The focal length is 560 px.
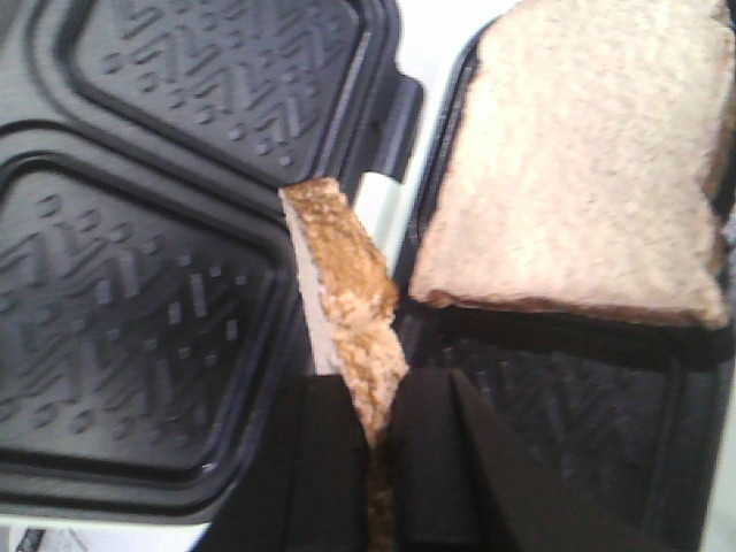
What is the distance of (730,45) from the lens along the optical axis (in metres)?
0.176

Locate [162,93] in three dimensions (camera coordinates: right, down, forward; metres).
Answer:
(-0.076, -0.064, 0.215)

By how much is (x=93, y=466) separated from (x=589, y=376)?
0.572 feet

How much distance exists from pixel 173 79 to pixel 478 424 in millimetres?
181

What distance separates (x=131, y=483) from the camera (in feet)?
0.688

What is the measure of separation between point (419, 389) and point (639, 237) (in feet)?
0.328

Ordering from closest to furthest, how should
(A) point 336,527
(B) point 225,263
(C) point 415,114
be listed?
1. (A) point 336,527
2. (B) point 225,263
3. (C) point 415,114

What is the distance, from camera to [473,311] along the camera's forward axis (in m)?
0.225

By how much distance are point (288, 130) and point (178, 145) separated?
0.049 meters

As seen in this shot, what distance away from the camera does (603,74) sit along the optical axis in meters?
0.199

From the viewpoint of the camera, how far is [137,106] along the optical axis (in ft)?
0.687

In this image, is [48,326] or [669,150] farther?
[48,326]

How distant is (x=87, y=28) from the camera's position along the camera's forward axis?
0.199 m

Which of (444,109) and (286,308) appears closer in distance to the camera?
(286,308)

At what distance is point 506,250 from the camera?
19.9 centimetres

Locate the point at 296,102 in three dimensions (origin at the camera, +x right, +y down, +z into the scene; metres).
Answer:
(-0.030, -0.070, 0.249)

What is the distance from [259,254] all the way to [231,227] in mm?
17

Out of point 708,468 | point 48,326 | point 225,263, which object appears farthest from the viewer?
point 225,263

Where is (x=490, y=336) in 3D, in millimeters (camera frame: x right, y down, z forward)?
(48, 28, 217)

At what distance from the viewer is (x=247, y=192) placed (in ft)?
0.772

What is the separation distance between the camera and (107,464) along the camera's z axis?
20.6 cm

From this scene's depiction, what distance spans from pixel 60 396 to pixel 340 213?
13.5 cm

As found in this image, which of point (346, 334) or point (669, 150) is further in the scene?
point (669, 150)
